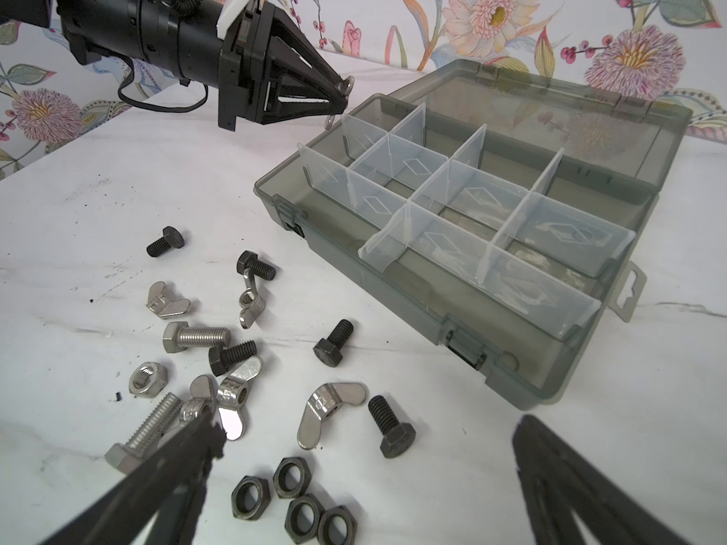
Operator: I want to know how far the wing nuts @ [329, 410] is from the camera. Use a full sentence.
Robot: The camera's distance to the wing nuts @ [329, 410] comes out to 0.21 metres.
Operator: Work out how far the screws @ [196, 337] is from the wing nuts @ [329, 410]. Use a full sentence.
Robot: The direct distance between the screws @ [196, 337] and the wing nuts @ [329, 410] works out to 0.13 metres.
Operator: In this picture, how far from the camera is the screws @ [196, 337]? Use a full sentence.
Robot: Looking through the camera, the screws @ [196, 337] are about 0.26 metres away.
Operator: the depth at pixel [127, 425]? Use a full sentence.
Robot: In this image, the depth of pixel [127, 425] is roughly 0.24 metres.
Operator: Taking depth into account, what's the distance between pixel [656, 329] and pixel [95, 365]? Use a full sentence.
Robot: In the real scene, pixel [656, 329] and pixel [95, 365] are separated by 0.46 metres, point to point.
